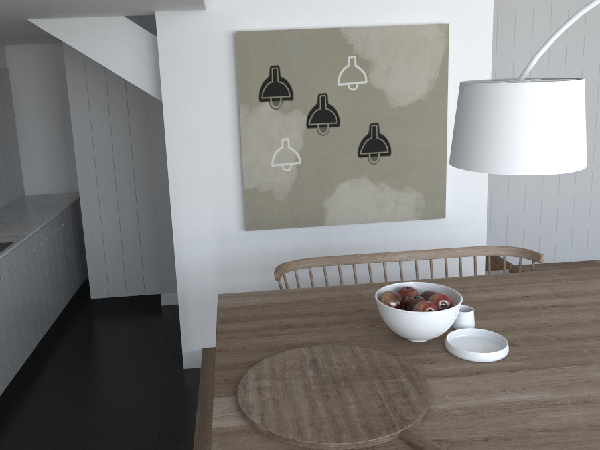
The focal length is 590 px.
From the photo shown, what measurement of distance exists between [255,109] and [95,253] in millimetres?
2201

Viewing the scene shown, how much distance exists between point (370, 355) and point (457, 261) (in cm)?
211

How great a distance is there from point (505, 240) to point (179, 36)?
3.42 metres

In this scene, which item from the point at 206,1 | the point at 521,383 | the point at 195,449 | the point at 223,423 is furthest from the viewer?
the point at 206,1

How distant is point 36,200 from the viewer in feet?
17.4

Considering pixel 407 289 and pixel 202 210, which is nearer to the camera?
pixel 407 289

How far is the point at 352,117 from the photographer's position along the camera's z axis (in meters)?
3.62

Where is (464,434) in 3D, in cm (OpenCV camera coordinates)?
(45, 57, 163)

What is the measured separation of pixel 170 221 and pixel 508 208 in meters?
2.95

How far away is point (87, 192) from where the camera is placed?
477 centimetres

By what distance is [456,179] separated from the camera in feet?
12.7

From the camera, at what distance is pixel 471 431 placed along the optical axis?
165 cm

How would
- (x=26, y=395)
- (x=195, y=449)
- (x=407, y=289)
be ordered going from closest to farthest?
(x=407, y=289), (x=195, y=449), (x=26, y=395)

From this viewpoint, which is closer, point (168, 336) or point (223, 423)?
point (223, 423)

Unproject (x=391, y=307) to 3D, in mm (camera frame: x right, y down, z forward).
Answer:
(322, 291, 2095)

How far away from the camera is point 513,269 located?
185 inches

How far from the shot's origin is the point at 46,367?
13.2 ft

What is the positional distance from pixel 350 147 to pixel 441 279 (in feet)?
3.83

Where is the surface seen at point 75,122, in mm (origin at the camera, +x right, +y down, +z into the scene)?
(-1809, -824, 4626)

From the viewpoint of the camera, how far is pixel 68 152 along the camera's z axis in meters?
5.51

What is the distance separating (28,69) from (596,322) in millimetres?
5050

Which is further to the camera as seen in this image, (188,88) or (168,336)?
(168,336)

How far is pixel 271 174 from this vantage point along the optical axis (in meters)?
3.64
